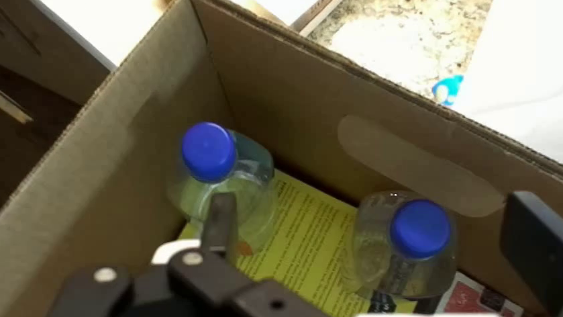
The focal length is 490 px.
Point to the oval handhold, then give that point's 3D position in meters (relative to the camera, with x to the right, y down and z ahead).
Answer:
[419,165], at (0.079, 0.004, 0.282)

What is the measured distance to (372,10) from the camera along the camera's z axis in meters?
0.567

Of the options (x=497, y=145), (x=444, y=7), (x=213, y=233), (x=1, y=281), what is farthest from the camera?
(x=444, y=7)

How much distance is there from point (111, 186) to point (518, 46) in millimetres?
351

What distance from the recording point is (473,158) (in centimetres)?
25.3

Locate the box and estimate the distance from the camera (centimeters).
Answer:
(104, 205), 31.3 centimeters

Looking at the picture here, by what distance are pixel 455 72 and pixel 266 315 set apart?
1.651 ft

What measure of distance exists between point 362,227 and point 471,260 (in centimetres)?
15.2

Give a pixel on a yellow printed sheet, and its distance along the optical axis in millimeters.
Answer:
[306, 245], 430 millimeters

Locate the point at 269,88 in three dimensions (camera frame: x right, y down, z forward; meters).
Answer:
(-0.008, -0.045, 0.319)

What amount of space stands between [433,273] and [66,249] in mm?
219

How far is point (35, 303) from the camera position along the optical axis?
0.302 metres

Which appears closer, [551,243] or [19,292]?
[551,243]

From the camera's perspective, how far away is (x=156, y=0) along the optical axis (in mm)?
570

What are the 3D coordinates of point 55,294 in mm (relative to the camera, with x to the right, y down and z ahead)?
(-148, 89, 320)

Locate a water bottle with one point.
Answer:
[386, 256]

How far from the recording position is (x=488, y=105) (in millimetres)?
451

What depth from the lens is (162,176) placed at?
36.6cm

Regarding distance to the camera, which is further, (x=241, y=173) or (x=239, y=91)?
(x=239, y=91)

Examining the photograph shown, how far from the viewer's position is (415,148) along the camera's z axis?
0.274 metres

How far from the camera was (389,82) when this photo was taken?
244 millimetres
